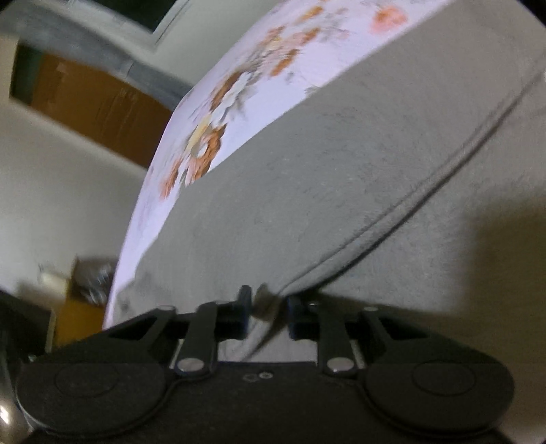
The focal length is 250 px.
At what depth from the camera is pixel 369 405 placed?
0.138 feet

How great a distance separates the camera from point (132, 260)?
575 millimetres

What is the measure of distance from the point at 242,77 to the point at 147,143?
2067 millimetres

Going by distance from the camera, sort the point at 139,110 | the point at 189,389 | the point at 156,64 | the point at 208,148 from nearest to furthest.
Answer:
the point at 189,389
the point at 208,148
the point at 156,64
the point at 139,110

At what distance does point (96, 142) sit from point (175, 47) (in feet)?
4.369

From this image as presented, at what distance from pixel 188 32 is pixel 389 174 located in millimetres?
1942

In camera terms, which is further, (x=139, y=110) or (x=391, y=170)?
(x=139, y=110)

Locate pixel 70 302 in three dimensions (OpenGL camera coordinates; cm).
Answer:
(-131.7, -45.8, -129.0)

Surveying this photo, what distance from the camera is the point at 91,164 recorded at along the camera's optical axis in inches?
81.11

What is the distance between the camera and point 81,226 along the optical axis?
1811 mm

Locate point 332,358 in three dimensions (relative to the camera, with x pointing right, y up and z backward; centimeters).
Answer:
(1.7, -3.3, -6.0)

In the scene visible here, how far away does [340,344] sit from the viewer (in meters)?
0.068

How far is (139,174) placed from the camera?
247.3cm

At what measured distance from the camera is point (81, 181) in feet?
6.314

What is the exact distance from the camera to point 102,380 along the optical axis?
4.3 centimetres

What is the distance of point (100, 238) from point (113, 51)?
5.194 ft

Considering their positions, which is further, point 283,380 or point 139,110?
point 139,110

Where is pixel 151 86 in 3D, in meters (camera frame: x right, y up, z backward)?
(-0.867, 1.107, -1.536)

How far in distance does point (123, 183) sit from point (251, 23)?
1929 mm

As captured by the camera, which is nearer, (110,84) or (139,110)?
(110,84)

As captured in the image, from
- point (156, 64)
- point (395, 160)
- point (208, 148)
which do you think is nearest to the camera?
point (395, 160)

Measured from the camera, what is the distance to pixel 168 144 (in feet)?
2.627

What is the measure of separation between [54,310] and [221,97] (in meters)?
1.912
